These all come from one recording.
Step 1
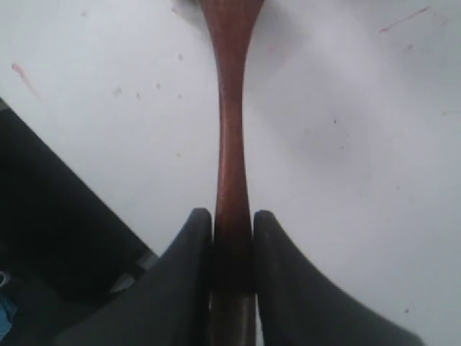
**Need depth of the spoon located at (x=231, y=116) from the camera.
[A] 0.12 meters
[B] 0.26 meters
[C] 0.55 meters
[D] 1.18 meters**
A

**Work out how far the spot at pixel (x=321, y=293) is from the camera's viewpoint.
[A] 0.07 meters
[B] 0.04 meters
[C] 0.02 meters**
A

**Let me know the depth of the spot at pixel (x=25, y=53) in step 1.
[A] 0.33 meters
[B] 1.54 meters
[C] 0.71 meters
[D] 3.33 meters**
A

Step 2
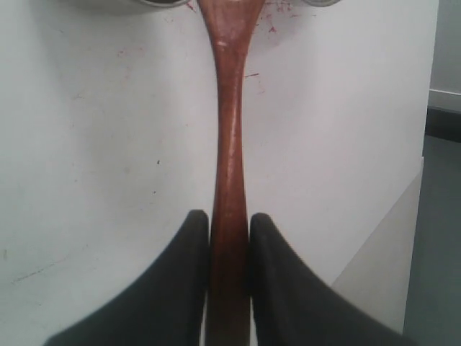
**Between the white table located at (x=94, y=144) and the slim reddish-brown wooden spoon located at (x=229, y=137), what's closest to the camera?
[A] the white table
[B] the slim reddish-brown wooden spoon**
B

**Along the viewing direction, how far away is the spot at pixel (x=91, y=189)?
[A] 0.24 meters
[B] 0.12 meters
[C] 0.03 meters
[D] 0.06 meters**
A

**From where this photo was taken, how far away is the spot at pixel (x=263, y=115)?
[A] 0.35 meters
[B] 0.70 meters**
A

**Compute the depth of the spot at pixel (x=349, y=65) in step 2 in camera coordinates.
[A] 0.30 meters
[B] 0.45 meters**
B

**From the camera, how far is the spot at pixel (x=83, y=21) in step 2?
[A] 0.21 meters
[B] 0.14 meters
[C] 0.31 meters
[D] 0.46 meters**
A

